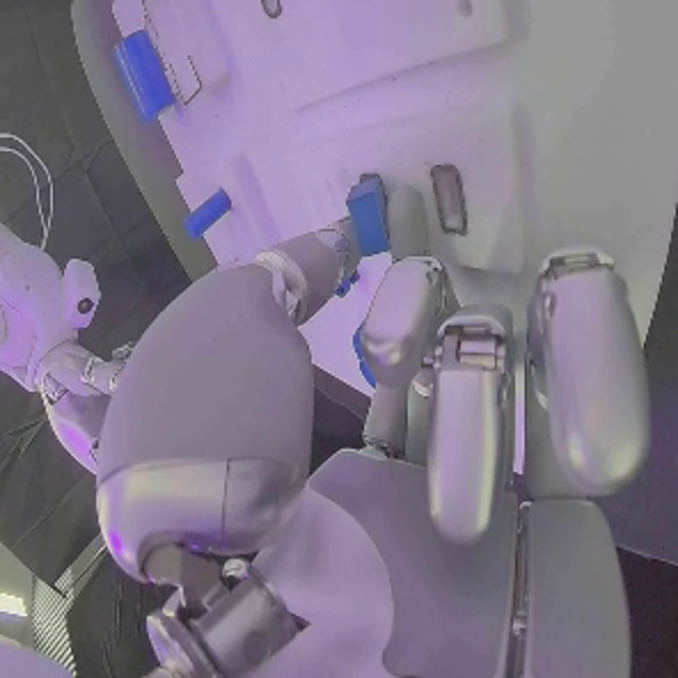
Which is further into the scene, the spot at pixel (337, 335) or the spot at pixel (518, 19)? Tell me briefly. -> The spot at pixel (337, 335) is more distant.
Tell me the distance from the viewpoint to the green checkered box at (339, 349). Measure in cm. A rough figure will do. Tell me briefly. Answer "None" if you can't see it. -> None
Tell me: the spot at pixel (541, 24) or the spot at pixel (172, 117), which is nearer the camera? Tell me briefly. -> The spot at pixel (541, 24), it seems.
